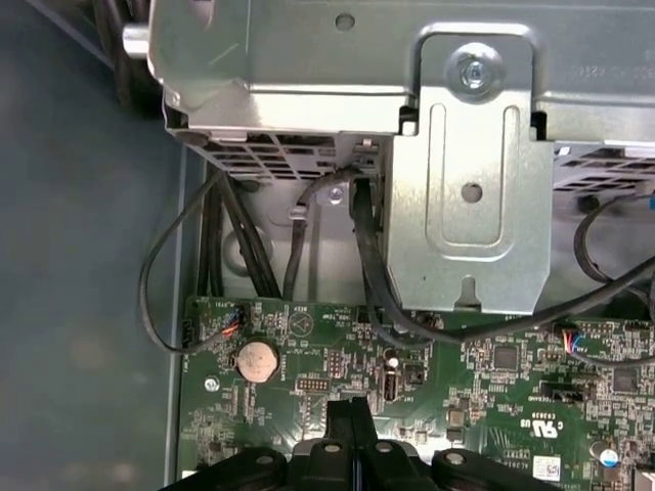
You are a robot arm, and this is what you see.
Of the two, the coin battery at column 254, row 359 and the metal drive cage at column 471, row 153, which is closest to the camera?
metal drive cage
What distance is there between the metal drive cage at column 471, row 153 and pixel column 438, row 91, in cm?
2.1
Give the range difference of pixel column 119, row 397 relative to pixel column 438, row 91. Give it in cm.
3.2
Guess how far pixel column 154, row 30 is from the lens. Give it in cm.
6.7
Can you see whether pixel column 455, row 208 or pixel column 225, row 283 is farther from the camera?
pixel column 225, row 283
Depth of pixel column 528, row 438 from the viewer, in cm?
19.8
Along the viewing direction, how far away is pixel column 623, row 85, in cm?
12.0
